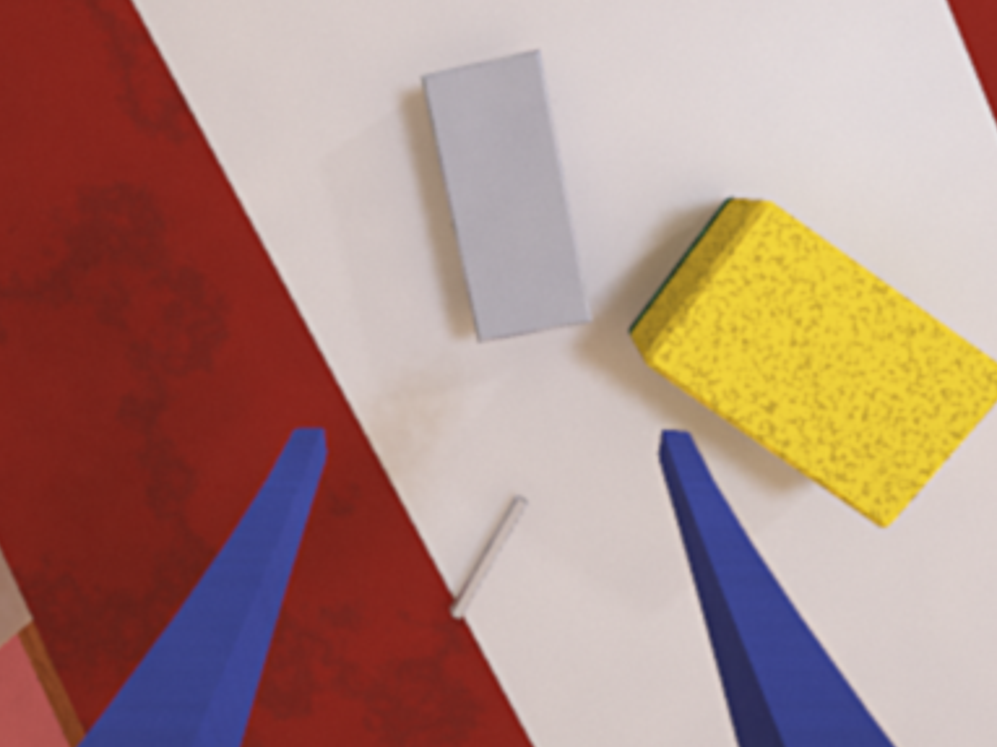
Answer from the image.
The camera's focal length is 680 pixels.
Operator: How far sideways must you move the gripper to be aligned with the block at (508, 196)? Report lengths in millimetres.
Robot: right: 4
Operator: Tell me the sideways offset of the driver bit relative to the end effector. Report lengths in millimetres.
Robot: left: 3
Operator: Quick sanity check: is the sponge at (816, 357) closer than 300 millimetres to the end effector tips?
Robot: Yep.
